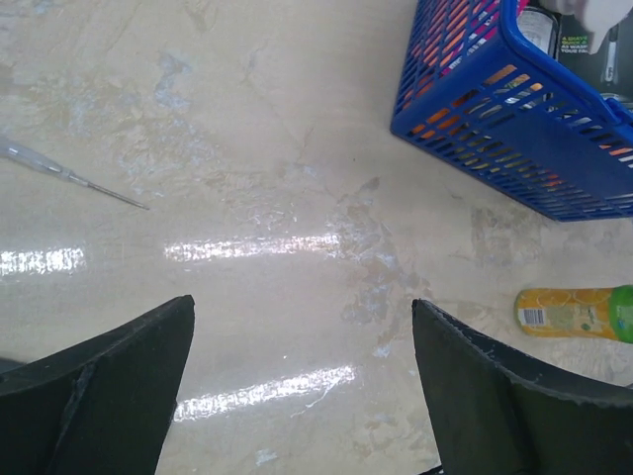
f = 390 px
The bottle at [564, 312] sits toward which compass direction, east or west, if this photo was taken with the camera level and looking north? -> east
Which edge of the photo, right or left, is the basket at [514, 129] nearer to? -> right
